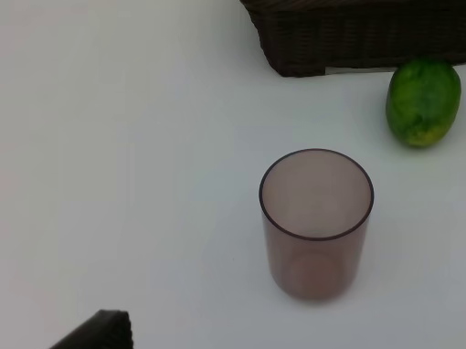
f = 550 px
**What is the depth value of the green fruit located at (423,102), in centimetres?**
Around 44.8 centimetres

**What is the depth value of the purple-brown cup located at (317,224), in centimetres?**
Around 38.9 centimetres

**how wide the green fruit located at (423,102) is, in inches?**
Around 2.3 inches

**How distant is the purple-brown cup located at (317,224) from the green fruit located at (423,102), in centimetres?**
Around 14.1 centimetres

